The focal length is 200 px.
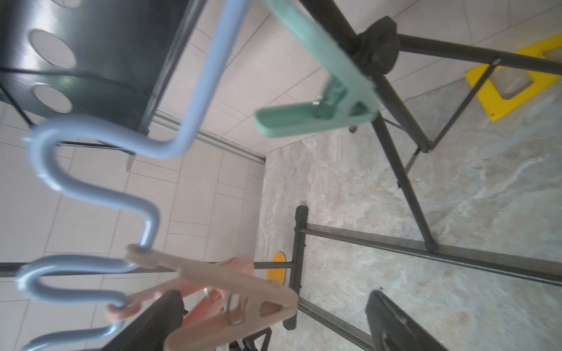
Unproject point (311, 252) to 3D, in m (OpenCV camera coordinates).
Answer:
(0.110, 0.174, 0.552)

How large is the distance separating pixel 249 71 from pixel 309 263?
47.5 cm

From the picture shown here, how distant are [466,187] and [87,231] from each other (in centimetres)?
83.3

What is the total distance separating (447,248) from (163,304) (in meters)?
0.430

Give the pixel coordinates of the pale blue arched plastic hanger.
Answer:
(211, 69)

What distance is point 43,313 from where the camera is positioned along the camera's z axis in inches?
17.75

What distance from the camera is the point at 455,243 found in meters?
0.328

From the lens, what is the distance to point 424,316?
1.119 ft

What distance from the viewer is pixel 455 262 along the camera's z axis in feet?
1.037

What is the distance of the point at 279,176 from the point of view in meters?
0.727

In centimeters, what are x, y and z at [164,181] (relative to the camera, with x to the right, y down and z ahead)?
(-33.9, -1.3, 61.8)

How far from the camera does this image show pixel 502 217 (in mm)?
295

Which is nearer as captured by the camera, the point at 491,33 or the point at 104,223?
the point at 491,33

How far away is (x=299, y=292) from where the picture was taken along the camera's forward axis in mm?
556

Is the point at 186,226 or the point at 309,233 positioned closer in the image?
the point at 309,233

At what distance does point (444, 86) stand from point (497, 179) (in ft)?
0.619

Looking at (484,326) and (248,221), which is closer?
(484,326)

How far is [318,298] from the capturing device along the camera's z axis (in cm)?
50.7
